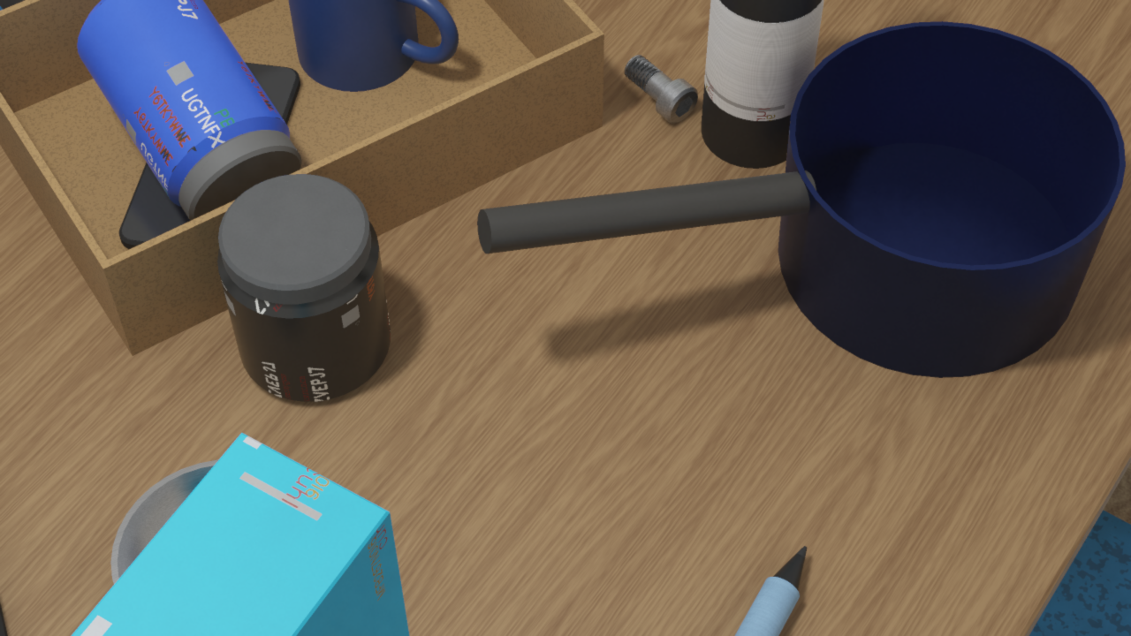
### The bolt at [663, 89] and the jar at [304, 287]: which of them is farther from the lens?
the bolt

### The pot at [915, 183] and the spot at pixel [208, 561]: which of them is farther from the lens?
the pot at [915, 183]

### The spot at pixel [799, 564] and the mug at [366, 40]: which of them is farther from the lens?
the mug at [366, 40]

